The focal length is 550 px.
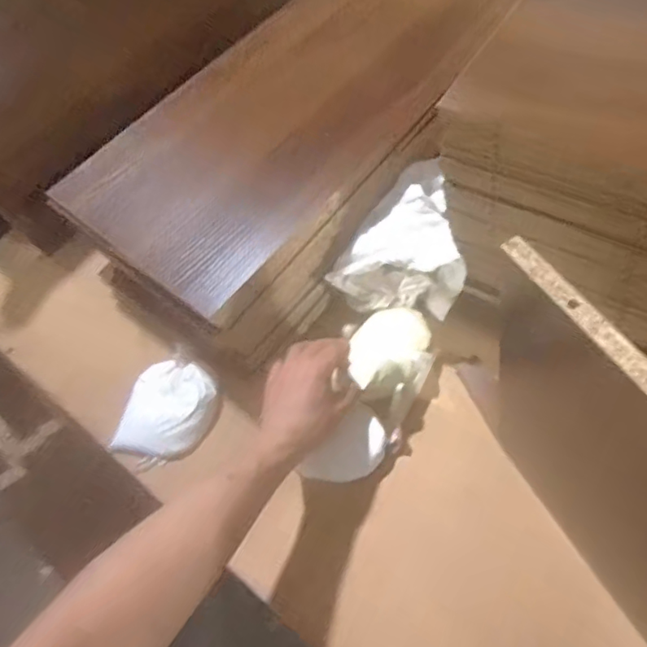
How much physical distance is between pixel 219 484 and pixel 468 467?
10.98 inches

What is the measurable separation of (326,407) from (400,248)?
19.3 centimetres

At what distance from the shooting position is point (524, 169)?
1.404 ft

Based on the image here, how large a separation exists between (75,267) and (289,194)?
49.0cm

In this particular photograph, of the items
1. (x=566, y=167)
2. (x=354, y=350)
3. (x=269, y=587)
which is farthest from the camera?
(x=354, y=350)

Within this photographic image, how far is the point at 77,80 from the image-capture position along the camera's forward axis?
882 millimetres

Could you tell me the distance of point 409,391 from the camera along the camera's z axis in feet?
2.08

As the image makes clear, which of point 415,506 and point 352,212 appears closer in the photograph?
point 415,506

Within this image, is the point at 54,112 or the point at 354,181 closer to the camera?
the point at 354,181

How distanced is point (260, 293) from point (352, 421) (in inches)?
6.89

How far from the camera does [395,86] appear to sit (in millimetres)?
670

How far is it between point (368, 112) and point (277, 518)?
0.48 meters

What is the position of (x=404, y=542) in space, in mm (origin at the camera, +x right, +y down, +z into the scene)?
(88, 230, 592)

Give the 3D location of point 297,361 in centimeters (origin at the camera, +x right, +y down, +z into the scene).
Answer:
(-2.6, 3.9, 58.9)

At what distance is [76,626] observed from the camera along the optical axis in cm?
37.1

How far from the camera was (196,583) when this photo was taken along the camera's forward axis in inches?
17.24

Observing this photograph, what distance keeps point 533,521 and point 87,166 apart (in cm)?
69.1

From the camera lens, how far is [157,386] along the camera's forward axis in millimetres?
706

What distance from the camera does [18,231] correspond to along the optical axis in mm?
924

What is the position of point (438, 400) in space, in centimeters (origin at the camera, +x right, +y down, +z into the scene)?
(13.6, 8.9, 64.5)

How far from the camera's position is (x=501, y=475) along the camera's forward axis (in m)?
0.60

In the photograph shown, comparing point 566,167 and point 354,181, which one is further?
point 354,181

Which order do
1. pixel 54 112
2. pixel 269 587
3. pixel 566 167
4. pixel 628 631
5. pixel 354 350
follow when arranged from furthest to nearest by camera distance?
pixel 54 112 > pixel 354 350 > pixel 269 587 > pixel 628 631 > pixel 566 167
